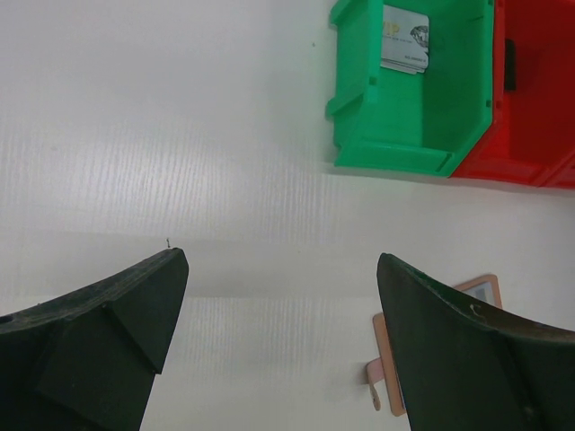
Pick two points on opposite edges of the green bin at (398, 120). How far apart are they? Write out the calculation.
Real span ≈ 13.2 cm
Edge pixels: (336, 86), (492, 88)
Span in pixels = √((492 − 336)² + (88 − 86)²) = 156 px
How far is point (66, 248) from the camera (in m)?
0.263
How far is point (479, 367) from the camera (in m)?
0.067
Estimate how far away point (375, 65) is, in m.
0.258
